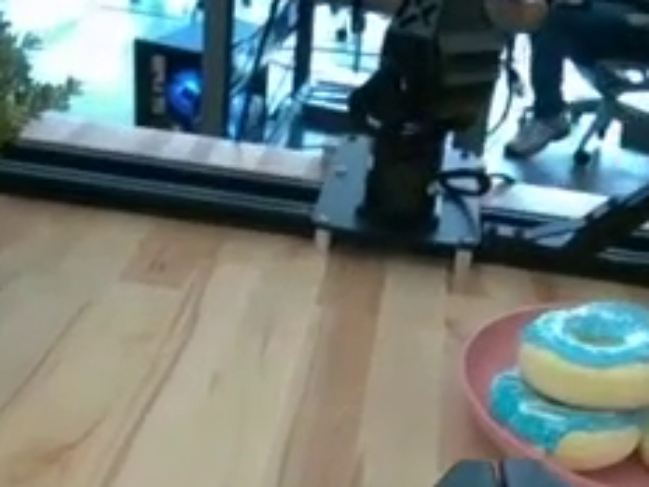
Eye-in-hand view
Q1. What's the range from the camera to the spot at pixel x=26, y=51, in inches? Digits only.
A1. 22.2

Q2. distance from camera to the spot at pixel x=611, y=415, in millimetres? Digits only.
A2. 463

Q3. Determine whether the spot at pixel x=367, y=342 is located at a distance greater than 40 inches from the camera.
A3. no

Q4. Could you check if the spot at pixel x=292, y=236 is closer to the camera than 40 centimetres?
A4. no

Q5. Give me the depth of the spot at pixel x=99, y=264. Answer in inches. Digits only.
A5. 26.0

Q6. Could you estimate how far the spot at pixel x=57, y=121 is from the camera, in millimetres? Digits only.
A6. 880

